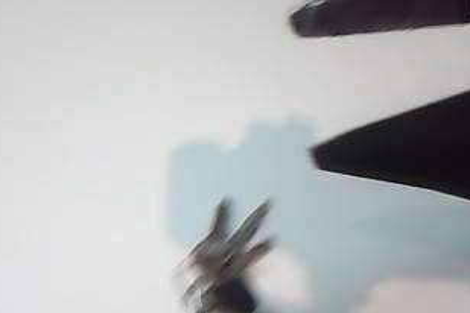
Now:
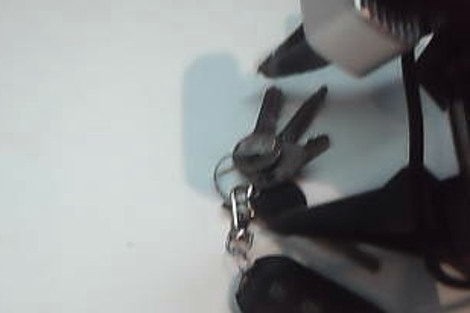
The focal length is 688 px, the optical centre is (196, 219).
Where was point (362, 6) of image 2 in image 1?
moved
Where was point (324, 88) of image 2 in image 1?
[269, 201]
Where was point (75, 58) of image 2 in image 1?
[53, 173]
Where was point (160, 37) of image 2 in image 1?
[127, 157]
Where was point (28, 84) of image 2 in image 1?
[11, 193]
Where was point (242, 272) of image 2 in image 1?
out of view
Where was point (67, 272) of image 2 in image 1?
out of view
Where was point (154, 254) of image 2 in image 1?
out of view
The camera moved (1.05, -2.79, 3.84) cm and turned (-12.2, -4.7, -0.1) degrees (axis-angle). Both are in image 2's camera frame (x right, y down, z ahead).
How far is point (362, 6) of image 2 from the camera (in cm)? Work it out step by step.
Same point in image 1: it moved, so can't triangulate
Depth by eye ~ 17.9 cm
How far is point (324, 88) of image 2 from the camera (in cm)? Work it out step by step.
Same point in image 1: (269, 201)
Lens distortion: small
Without the rotation = (269, 201) rotated by (12.2, 4.7, 0.1) degrees = (330, 50)
Disparity in y = 50 - 88 = -38 px
Pixels from centre = 50 - 219 = -169 px
Depth = (focal length * move down - pixels from centre * move ahead) / disparity = (688 * (-2.79) - (-169) * 3.84) / (-38) = (-1919.52 - (-648.96)) / (-38) = -1270.56 / (-38) = 33.4 cm
